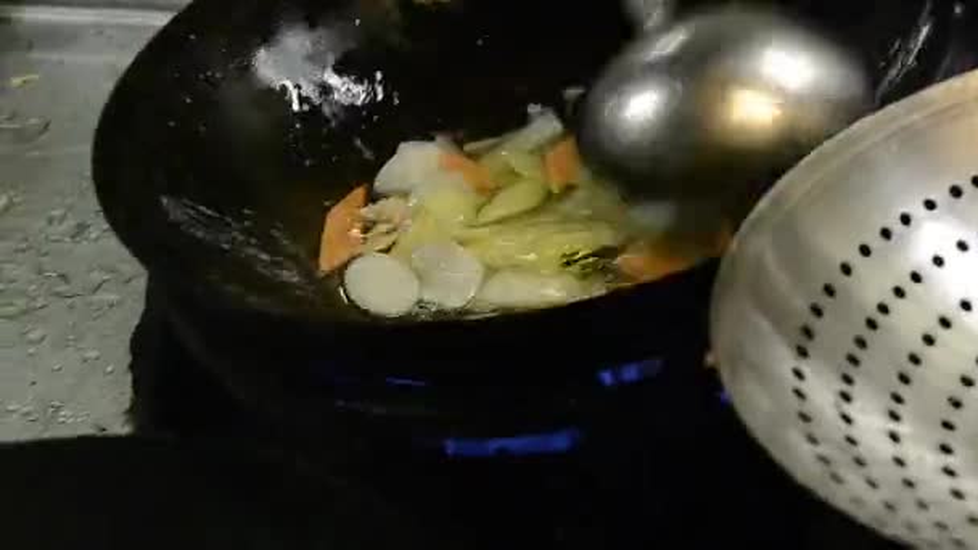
Q: Along the viewing direction, how far away is the sliced carrot at <341, 230>? Reply in plain English.
A: Roughly 105.9 cm from the viewpoint.
Q: At what distance from the camera does pixel <272, 42> appear? Reply in plain English.
A: 107.1 cm or so.
Q: Could you estimate how far the cabbage piece at <539, 243> is from the camera? Reply in plain English.
A: About 102.7 cm.
Q: Looking at this photo, what's the depth of the white onion piece at <531, 290>? Reply in plain English.
A: 100.5 cm or so.
Q: which is nearer, pixel <875, 140> or pixel <240, 188>
Reply in plain English.
A: Pixel <875, 140> is closest.
